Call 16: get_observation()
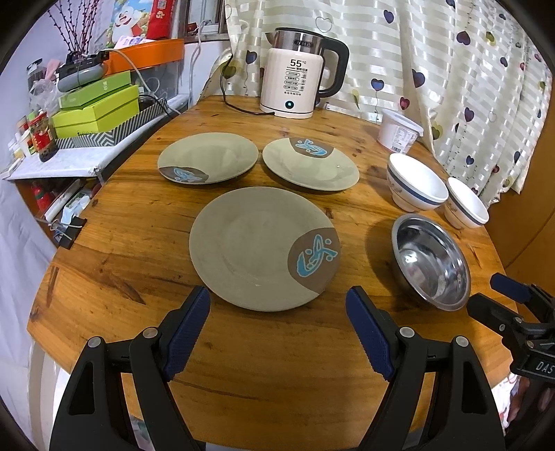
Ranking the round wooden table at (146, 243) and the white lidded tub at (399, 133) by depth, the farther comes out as the white lidded tub.
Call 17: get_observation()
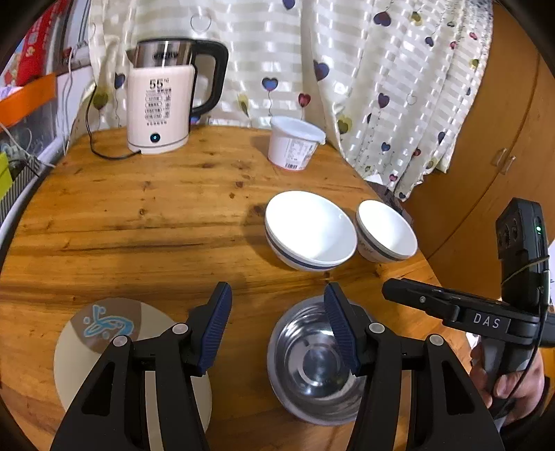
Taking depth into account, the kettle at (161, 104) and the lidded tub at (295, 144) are 0.268 meters apart.
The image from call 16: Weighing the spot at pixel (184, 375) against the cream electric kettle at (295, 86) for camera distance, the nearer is the spot at pixel (184, 375).
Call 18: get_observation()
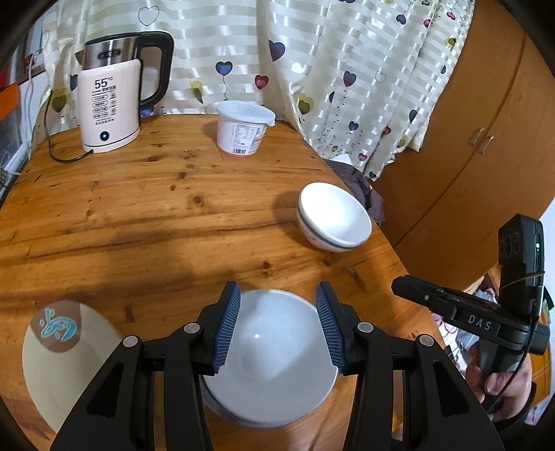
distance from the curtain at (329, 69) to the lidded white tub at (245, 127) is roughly 0.391 meters
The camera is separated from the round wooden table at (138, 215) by 0.248 meters.
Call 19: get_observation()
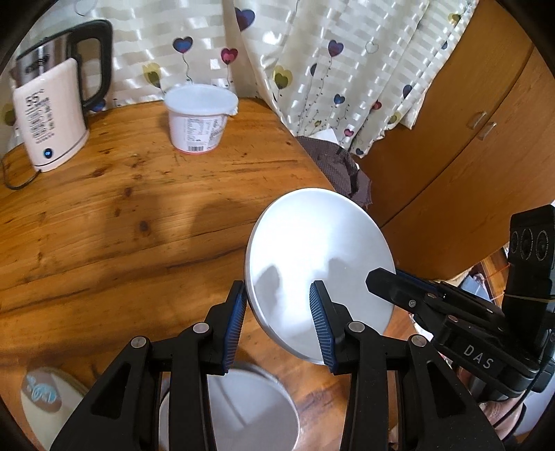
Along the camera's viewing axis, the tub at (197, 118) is 0.254 meters out.
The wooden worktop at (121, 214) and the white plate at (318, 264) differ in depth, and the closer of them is the white plate.
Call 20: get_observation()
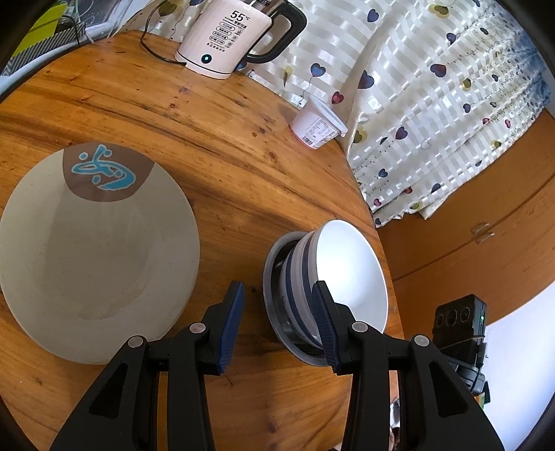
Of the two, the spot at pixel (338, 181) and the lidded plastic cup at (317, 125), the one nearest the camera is the lidded plastic cup at (317, 125).
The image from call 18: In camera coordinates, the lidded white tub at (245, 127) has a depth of 0.349 meters.
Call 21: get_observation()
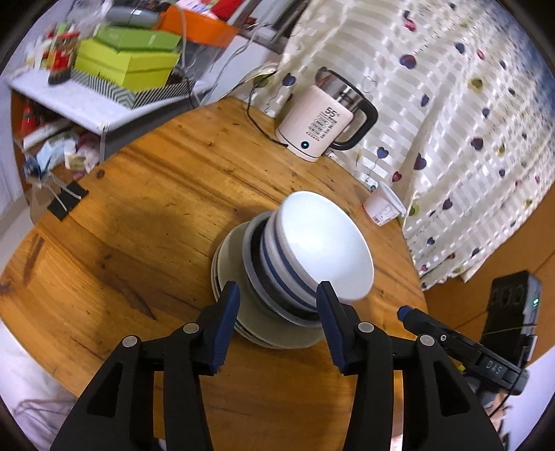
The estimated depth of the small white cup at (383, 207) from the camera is 0.527 meters.
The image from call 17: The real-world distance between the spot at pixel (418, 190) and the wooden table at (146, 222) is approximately 1.126 meters.
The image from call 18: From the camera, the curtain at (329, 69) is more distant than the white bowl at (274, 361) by 0.306 meters.
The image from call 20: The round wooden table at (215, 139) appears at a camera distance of 0.257 meters.
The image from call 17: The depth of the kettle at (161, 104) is 0.295 meters.
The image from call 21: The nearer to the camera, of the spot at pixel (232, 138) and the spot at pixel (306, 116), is the spot at pixel (232, 138).
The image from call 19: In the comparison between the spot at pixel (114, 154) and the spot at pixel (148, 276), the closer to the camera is the spot at pixel (148, 276).
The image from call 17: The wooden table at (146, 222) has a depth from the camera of 0.250 meters.
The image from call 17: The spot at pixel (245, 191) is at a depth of 0.348 meters.
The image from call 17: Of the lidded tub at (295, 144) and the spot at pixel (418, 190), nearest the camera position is the lidded tub at (295, 144).
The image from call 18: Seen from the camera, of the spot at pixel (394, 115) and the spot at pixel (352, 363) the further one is the spot at pixel (394, 115).
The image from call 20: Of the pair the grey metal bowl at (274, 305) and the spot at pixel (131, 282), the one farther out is the grey metal bowl at (274, 305).
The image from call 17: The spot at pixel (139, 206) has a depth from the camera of 0.263 meters.
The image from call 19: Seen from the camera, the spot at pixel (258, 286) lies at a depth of 0.130 meters.
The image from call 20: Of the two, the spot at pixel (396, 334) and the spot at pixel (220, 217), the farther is the spot at pixel (396, 334).
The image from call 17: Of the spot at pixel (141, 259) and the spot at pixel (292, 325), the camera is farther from the spot at pixel (141, 259).
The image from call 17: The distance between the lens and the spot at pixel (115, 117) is 0.388 meters.
